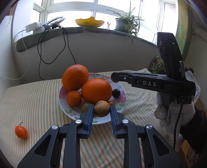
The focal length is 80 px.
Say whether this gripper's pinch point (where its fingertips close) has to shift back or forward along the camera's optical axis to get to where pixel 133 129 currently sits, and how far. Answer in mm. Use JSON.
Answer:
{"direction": "back", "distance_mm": 67}

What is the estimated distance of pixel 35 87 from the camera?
21.8 centimetres

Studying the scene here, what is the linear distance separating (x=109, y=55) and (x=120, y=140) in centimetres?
48.5

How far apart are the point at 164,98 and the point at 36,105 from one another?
32.0 cm

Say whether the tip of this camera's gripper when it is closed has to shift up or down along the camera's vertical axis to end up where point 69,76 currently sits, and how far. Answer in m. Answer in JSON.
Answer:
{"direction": "up", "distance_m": 0.057}

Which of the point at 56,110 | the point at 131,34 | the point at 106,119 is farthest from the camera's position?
the point at 131,34

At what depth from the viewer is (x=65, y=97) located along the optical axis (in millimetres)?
187

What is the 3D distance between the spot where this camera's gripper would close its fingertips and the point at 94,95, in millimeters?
44

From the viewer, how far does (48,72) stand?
40.5 centimetres

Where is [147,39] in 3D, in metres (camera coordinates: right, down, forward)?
(1.041, -1.077, 1.380)

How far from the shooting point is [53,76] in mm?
436

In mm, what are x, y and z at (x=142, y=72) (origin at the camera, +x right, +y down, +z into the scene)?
(220, -75, 389)

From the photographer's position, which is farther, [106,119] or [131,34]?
[131,34]

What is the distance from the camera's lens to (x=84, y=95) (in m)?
0.173

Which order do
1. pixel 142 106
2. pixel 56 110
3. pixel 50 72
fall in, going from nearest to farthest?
pixel 56 110
pixel 142 106
pixel 50 72

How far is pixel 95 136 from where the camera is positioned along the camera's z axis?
0.145 metres

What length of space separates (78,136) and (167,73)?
0.162 metres

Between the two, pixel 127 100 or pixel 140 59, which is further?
pixel 140 59

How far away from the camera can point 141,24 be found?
3.590 ft

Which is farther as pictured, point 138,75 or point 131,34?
point 131,34

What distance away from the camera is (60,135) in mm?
61

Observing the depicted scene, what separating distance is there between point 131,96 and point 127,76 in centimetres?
12.9

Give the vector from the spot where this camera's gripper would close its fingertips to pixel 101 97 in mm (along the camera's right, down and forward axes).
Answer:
(-1, -10, 43)

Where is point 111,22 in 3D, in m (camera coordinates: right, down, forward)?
(0.144, -0.952, 0.905)

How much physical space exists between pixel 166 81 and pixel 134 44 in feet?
1.810

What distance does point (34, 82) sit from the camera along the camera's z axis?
0.775 feet

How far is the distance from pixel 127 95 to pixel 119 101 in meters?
0.067
